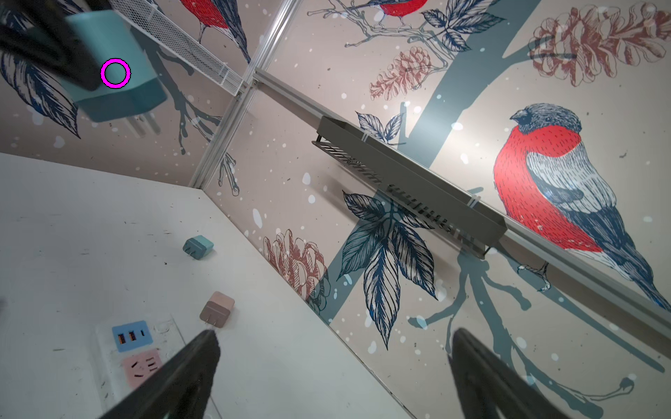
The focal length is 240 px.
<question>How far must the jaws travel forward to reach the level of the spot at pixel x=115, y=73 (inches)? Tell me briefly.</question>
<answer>About 3.2 in, forward only.</answer>
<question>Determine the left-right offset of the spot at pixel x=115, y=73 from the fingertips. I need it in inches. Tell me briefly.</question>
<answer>About 4.5 in left, I think.</answer>
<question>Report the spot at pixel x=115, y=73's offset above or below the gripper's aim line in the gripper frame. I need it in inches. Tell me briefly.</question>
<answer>Go 3.5 in up.</answer>
